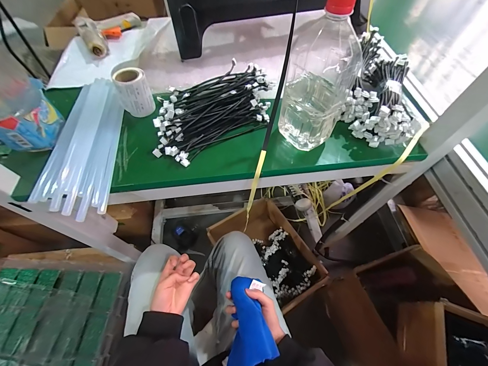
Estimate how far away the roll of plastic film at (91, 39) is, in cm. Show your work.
Edge pixels: (79, 16), (105, 57)
Real span ~ 13.2 cm
Apparent span = sqrt((105 - 79)**2 + (57 - 16)**2) = 49 px
Focal length ~ 220 px
Distance = focal length * real span / apparent span = 220 * 13.2 / 49 = 59.3 cm
